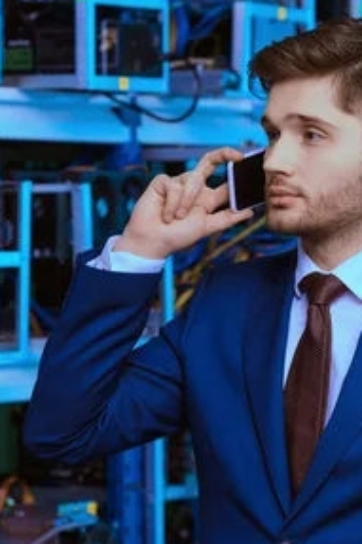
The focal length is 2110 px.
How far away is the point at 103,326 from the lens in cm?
259

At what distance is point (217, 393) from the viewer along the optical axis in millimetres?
2588

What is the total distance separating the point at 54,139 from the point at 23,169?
1.51 ft

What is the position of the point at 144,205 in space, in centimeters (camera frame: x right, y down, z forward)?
(-5, -8, 267)

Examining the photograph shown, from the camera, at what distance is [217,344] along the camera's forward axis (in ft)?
8.66

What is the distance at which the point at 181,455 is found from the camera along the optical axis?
15.2 ft

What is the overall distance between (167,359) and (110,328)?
0.13 meters

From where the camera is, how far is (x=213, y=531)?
2.55m

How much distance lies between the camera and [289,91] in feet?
8.26

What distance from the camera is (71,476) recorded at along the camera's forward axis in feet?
15.1

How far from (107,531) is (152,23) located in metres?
1.06

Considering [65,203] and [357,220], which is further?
[65,203]

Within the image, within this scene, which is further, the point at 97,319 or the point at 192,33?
the point at 192,33

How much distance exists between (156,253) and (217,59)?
206cm

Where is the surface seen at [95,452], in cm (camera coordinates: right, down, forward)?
(-11, 23, 268)

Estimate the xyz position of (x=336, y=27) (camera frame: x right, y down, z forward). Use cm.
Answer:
(19, -29, 253)

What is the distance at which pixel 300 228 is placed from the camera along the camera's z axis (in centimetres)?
253

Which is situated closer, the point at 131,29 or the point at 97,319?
the point at 97,319

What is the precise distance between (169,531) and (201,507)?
2.05 meters

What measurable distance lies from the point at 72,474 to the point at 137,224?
2.03 m

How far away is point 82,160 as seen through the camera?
15.2ft
